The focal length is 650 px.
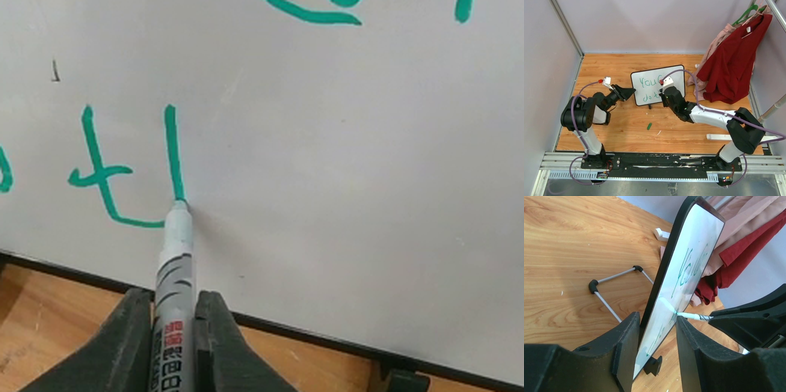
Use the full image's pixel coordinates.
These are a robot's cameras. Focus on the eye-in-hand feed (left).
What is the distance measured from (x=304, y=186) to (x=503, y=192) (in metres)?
0.05

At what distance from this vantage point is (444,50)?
0.15 meters

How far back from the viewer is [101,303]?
9.69 inches

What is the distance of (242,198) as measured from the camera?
18.9 cm

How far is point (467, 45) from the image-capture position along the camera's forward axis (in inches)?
6.04

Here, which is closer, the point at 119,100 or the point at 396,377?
the point at 119,100

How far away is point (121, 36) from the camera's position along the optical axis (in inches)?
6.41

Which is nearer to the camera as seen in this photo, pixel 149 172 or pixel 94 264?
pixel 149 172

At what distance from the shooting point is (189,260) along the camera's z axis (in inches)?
6.45

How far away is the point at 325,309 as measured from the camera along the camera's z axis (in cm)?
21.3

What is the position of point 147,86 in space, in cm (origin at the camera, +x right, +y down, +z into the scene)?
(-3.1, -2.9, 17.0)

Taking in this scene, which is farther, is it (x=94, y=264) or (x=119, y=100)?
(x=94, y=264)

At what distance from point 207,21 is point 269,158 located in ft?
0.14

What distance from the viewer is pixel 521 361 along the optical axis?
0.22 metres

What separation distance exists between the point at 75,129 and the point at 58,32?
2.9 centimetres

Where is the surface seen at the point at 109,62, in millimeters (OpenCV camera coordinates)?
(-40, -35, 168)

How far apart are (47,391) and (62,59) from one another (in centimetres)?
10.7

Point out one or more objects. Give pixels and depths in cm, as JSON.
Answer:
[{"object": "whiteboard", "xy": [474, 199], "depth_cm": 17.9}, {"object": "marker", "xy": [177, 243], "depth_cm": 16.9}]
